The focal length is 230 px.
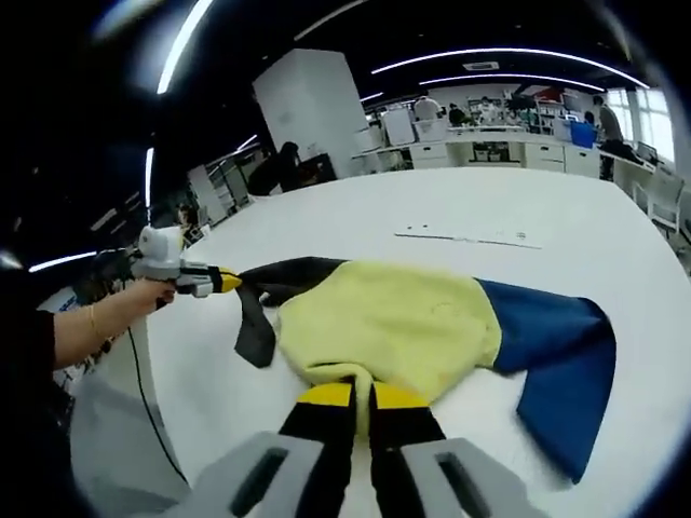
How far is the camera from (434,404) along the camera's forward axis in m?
0.178

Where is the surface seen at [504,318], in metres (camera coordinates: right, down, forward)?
(0.165, 0.048, 0.214)

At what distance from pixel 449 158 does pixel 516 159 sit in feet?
8.431

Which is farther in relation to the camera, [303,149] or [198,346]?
[303,149]

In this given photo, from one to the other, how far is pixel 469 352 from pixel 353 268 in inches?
8.59

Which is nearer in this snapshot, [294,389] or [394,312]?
[294,389]

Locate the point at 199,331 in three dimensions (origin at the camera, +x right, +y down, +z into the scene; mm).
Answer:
(-341, 120, 393)

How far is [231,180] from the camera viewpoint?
5090 mm

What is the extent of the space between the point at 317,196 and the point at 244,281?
0.752 m

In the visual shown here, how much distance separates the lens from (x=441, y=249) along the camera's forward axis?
378 mm

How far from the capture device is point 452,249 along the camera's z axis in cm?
36.7

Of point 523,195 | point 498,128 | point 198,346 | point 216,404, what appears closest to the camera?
point 216,404

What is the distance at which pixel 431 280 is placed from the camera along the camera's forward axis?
0.289m

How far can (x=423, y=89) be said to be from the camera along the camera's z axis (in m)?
4.389

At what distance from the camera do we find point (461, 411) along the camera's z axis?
16.4 centimetres

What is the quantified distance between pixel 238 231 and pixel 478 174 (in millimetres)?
1112

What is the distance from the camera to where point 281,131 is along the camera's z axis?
8.262 feet
